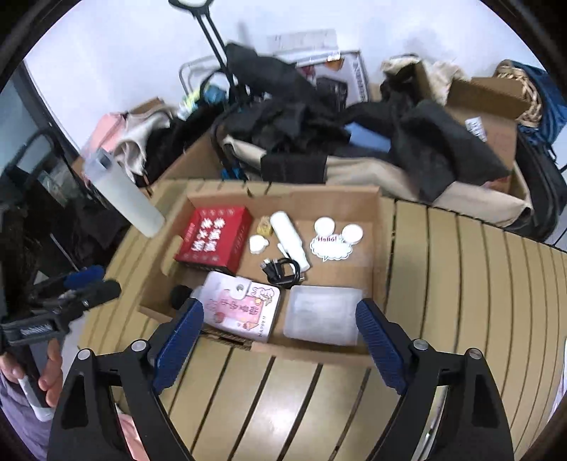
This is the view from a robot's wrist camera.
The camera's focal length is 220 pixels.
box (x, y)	377,220
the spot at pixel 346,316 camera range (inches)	8.1
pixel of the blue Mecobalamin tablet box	Blue Mecobalamin tablet box not visible.
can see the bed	No.
